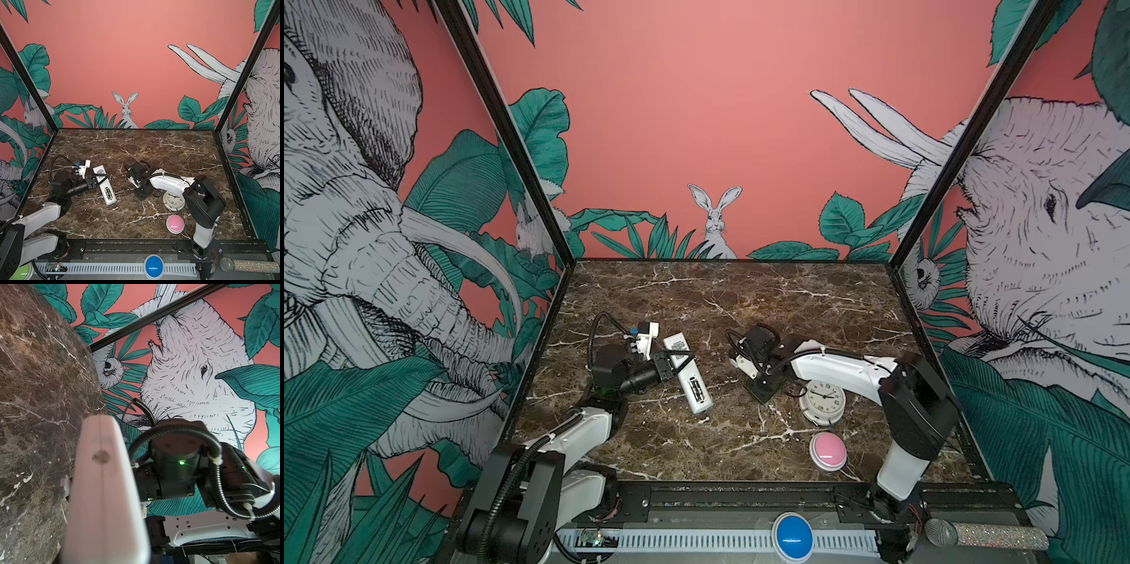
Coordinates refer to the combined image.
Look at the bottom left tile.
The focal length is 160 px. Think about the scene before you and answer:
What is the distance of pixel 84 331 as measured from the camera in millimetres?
696

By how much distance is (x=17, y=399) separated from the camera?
8.95 inches

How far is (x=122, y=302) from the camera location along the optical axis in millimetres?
644

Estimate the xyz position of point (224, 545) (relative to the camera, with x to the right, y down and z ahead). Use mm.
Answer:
(333, 470, 766)

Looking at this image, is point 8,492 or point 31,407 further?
point 31,407

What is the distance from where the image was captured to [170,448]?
0.197 m

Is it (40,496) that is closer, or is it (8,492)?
(8,492)

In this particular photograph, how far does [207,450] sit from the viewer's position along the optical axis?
0.662 ft

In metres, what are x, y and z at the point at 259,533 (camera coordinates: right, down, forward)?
(0.238, 0.211, 0.401)

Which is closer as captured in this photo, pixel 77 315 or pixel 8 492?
pixel 8 492

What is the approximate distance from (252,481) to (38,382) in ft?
1.276

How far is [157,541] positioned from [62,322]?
63.6cm

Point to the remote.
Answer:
[101, 497]

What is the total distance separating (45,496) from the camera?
24.1cm

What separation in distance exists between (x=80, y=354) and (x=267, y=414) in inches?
31.02

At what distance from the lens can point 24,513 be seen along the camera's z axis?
195 mm

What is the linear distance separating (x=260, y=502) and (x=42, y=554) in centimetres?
29.3

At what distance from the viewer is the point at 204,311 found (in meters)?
0.794
